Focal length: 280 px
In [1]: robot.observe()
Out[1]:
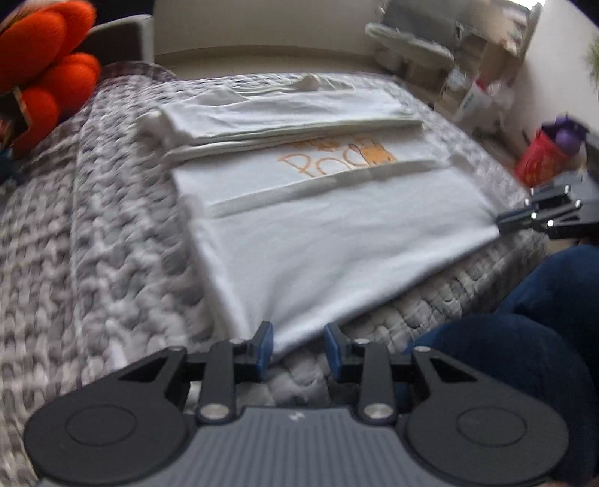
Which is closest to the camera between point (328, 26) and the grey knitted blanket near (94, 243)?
The grey knitted blanket near (94, 243).
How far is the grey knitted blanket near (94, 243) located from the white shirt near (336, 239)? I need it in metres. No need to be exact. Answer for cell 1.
0.20 m.
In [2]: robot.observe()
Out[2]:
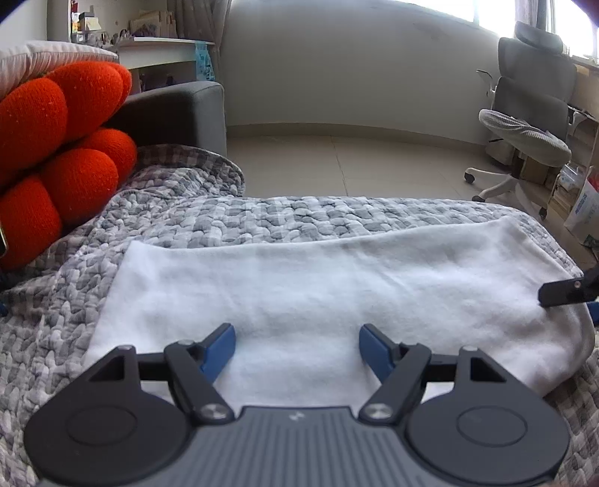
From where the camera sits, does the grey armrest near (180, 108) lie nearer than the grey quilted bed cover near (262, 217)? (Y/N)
N.
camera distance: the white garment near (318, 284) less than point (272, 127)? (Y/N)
Y.
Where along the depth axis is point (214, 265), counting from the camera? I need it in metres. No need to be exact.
0.20 m.
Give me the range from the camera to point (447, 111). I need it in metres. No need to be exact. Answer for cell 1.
1.57 m.
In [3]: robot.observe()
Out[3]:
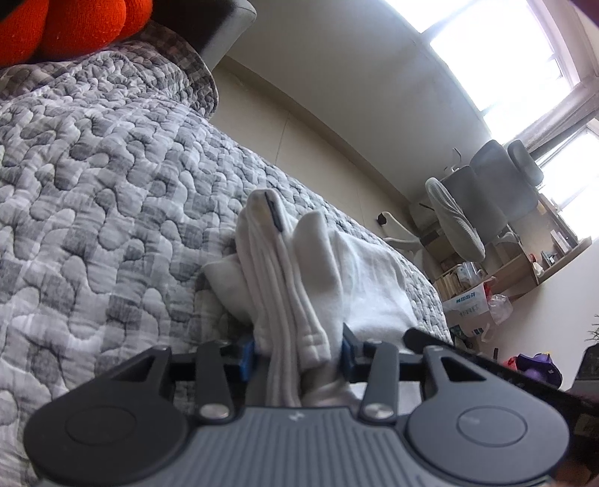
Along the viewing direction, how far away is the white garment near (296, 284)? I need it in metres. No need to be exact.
0.13 m.
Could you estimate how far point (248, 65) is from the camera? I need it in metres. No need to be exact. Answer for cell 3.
1.51 m.
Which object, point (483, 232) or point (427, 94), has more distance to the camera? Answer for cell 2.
Point (427, 94).
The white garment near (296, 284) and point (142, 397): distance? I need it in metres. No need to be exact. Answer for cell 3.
0.08 m.
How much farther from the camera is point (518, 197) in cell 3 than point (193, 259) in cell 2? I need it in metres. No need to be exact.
1.07 m.
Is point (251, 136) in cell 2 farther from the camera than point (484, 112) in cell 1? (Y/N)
Y.
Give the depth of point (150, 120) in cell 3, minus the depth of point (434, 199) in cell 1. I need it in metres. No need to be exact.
-0.07 m.
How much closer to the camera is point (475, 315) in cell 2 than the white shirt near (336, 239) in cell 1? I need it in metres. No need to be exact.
0.05 m.
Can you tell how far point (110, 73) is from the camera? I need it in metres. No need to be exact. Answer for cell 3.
0.19 m.
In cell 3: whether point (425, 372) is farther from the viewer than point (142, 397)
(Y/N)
Y.
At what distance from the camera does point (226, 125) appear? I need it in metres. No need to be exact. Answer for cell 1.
0.26 m.
